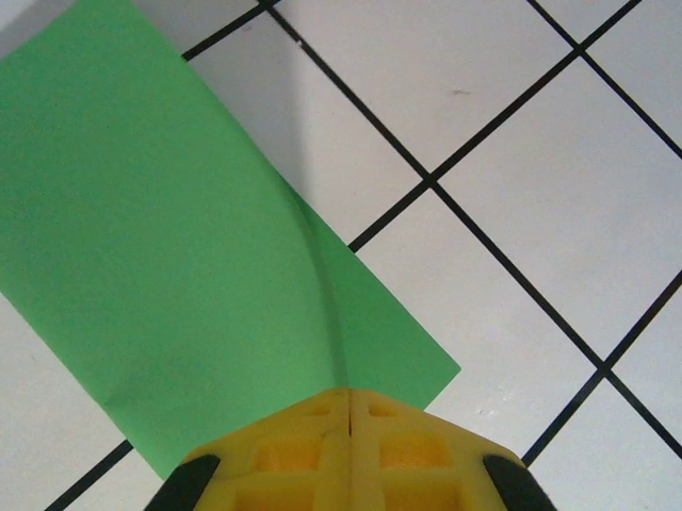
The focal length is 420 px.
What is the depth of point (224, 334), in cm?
14.7
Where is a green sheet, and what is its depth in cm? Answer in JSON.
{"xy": [190, 290], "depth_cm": 14.9}
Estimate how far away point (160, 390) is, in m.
0.141
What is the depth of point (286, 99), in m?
0.167
